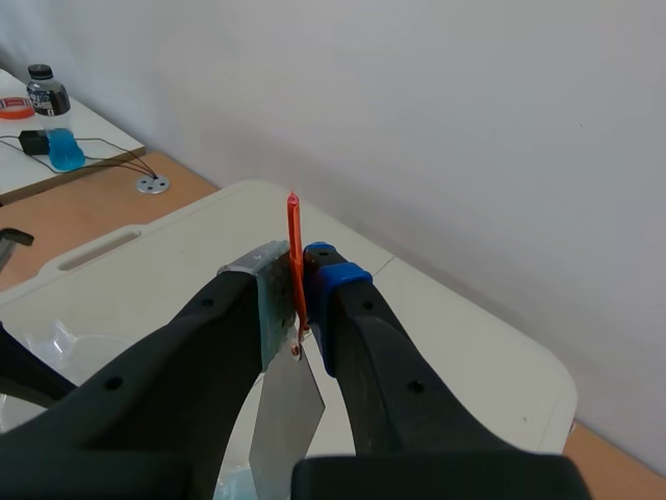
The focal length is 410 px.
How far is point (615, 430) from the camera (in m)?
0.66
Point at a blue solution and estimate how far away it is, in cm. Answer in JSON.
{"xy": [66, 155], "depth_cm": 91.8}
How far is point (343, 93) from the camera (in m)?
0.66
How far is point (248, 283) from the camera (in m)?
0.10
